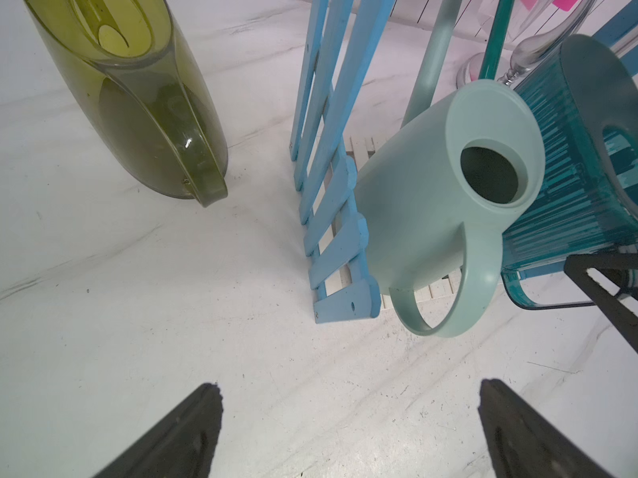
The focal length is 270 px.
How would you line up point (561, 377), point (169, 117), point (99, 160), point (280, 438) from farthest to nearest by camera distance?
1. point (561, 377)
2. point (99, 160)
3. point (280, 438)
4. point (169, 117)

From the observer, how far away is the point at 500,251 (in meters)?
0.163

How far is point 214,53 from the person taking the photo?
1.137 ft

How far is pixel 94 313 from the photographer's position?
9.99 inches

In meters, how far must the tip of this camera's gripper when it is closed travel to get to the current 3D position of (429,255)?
0.132

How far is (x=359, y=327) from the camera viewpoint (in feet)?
0.994

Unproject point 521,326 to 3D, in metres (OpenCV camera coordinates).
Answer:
(0.280, 0.113, 0.353)

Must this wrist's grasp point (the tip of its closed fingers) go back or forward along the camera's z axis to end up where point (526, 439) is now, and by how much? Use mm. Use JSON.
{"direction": "back", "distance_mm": 29}

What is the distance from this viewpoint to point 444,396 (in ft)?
1.002

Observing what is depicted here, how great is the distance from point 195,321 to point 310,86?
233mm

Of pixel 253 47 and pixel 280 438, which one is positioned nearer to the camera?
pixel 280 438

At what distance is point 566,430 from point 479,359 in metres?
0.152

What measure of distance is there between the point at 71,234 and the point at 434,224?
0.321 meters

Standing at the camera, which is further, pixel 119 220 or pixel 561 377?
pixel 561 377

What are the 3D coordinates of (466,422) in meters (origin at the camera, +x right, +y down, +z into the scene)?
(0.174, 0.202, 0.304)

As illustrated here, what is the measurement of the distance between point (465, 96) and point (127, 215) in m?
0.311

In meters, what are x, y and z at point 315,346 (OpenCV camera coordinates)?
(-0.002, 0.108, 0.288)

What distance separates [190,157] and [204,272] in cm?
12.8

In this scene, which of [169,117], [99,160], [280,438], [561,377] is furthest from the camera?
[561,377]

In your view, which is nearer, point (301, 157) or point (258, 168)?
point (301, 157)

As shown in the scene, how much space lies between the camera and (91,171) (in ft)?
0.927

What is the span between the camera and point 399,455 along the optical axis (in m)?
0.279

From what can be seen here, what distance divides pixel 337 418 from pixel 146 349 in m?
0.194

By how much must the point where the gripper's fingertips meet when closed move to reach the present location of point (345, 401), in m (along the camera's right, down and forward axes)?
(0.023, 0.110, 0.185)

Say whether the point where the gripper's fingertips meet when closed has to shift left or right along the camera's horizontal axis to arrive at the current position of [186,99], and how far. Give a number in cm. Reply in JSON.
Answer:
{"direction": "left", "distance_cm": 9.4}

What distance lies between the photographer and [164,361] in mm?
256

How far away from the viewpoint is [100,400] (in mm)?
239
